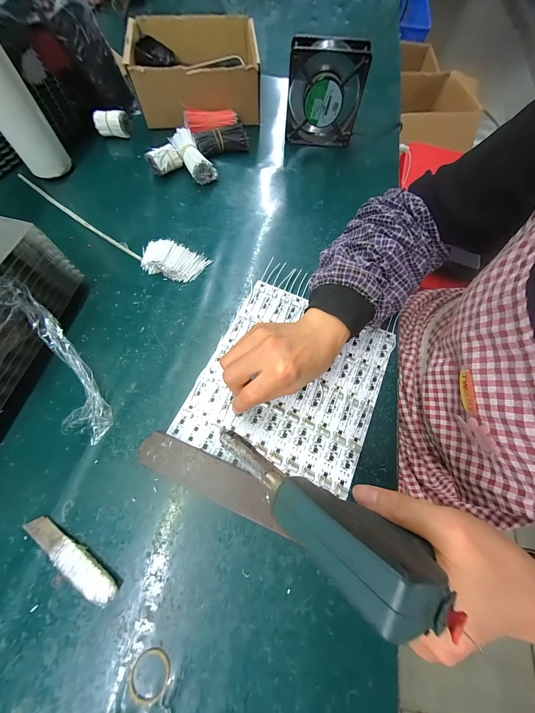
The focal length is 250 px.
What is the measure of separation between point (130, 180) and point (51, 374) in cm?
35.8

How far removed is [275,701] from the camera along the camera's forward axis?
19.4 cm

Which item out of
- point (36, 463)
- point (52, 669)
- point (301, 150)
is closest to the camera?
point (52, 669)

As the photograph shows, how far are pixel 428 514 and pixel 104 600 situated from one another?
26.5cm

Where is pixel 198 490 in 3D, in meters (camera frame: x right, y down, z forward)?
(-0.065, 0.128, 0.235)

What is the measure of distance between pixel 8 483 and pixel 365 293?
0.40m

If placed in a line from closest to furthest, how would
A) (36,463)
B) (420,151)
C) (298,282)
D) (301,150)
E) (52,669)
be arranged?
(52,669) < (36,463) < (298,282) < (301,150) < (420,151)

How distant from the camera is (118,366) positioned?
0.30 m

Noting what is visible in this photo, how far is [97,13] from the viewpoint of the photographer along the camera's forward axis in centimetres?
72.7

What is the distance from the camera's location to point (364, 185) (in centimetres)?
44.3

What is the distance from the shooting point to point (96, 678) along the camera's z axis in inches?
7.66

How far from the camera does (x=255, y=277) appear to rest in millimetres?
349

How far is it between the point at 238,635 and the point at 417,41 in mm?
2623

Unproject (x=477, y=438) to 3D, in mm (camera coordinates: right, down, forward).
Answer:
(184, 72, 217)

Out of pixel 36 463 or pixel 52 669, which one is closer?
pixel 52 669

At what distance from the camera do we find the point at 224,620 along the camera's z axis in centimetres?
21.0

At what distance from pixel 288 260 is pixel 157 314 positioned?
0.651ft

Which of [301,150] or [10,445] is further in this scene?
[301,150]

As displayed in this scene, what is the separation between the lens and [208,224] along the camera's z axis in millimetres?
392

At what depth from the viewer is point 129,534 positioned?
232 millimetres

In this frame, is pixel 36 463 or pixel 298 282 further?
pixel 298 282

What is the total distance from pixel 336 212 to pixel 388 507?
1.346ft

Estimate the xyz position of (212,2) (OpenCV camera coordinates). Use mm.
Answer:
(-199, -1287, 899)
